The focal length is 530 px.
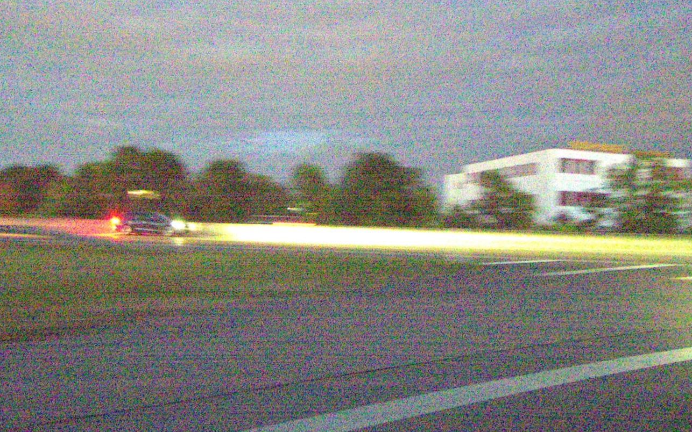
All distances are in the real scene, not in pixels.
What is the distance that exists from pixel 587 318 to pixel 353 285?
14.0 ft

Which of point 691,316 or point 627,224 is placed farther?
point 627,224

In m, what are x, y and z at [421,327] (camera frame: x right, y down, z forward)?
(0.91, 1.33, 6.62)

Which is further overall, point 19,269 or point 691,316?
point 19,269

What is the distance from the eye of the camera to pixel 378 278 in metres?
11.6

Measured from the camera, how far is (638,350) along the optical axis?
20.1 ft

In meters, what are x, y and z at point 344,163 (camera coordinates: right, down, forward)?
(-0.42, -7.08, 74.35)

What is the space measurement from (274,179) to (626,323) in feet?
199

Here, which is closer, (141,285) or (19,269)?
(141,285)

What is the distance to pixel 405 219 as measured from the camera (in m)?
57.0

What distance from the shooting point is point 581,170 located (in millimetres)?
80643

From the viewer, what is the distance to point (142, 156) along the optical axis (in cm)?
7384

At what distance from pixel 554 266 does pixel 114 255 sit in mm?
13153

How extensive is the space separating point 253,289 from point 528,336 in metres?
4.25

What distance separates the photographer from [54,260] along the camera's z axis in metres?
12.0

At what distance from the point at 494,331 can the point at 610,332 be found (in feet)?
5.05

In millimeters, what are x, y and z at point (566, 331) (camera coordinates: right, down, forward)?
(2711, 1382, 6814)

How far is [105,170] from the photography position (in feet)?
242

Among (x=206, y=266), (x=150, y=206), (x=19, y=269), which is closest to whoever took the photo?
(x=19, y=269)

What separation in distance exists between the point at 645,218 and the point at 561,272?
155ft

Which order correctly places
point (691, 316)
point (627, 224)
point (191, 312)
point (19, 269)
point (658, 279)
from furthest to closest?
point (627, 224) > point (658, 279) > point (19, 269) > point (691, 316) > point (191, 312)

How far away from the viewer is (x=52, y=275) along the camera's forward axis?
975 centimetres

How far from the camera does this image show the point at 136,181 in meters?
69.3
